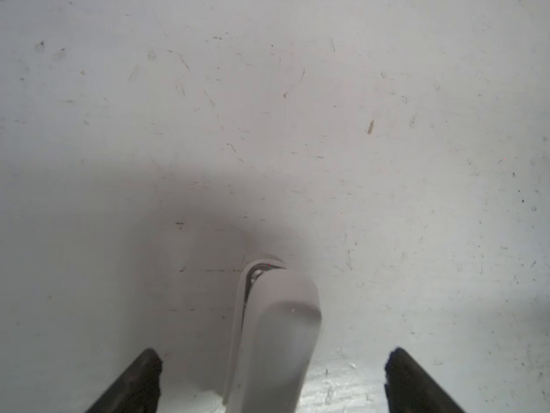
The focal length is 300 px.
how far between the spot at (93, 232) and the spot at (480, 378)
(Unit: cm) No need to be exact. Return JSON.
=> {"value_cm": 21}
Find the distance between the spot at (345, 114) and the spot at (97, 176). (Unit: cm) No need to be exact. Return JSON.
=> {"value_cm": 12}
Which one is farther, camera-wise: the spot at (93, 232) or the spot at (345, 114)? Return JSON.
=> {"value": "spot at (345, 114)"}
